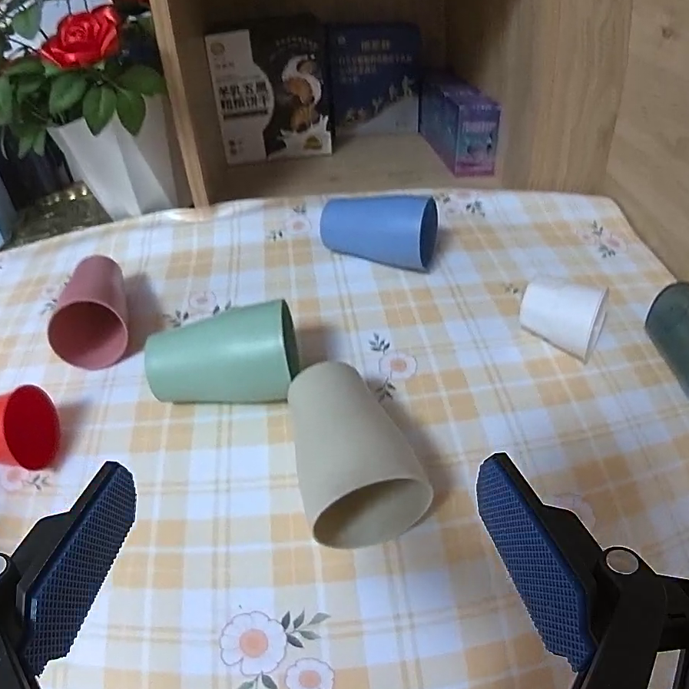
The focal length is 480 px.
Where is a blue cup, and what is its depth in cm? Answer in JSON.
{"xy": [379, 233], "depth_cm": 43.0}
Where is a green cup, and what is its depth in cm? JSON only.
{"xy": [222, 365], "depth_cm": 32.1}
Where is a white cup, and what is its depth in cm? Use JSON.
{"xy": [565, 309], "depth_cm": 33.5}
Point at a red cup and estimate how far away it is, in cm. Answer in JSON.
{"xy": [12, 426], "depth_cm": 29.8}
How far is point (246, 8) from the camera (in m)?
0.656
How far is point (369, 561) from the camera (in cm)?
26.5
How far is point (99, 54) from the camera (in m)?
0.352
